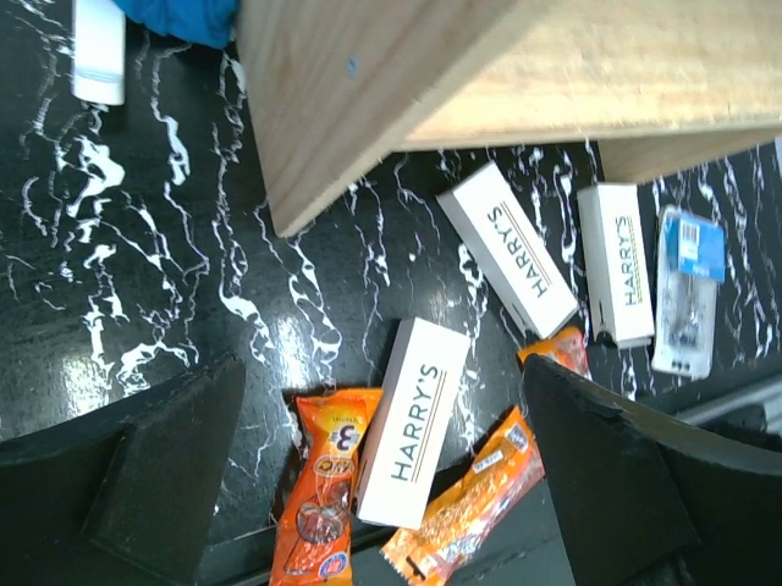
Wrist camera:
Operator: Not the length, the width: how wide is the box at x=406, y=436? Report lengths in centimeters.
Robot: Around 6.1 centimeters across.
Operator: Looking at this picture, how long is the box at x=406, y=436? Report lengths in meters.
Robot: Maybe 0.163 meters.
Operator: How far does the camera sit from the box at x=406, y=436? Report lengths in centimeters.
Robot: About 38.4 centimeters from the camera.
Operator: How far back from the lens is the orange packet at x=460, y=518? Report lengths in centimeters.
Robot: Maybe 41.4 centimeters.
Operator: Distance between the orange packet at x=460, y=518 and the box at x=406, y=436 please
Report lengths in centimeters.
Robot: Roughly 9.9 centimeters in a straight line.
